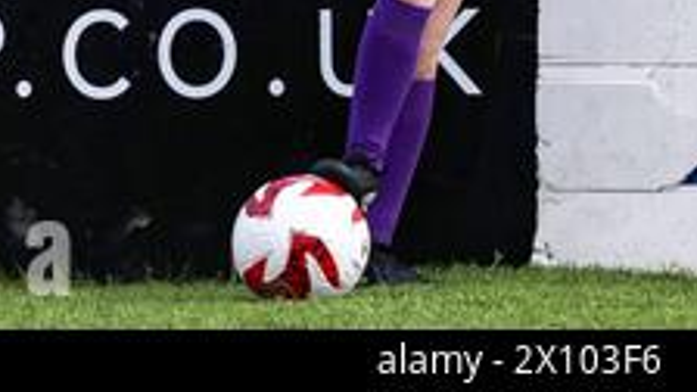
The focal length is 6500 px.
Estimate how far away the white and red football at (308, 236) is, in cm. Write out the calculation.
Edges: (229, 238), (369, 237)
Real size ≈ 28.9 cm
Size in pixels = √((369 - 229)² + (238 - 237)²) = 140 px
Distance = focal length × real size / size in pixels = 6500 × 28.9 / 140 = 1341.8 cm
